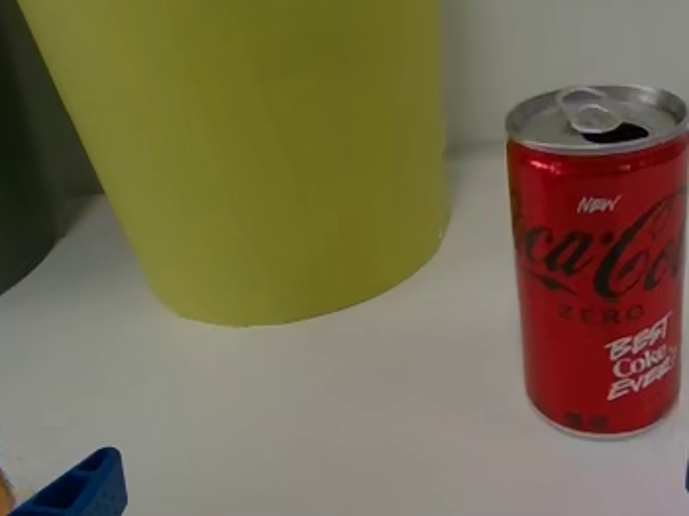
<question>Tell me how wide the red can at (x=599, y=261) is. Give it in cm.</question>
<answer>5 centimeters</answer>
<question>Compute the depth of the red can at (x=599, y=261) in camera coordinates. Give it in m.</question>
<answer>0.22 meters</answer>
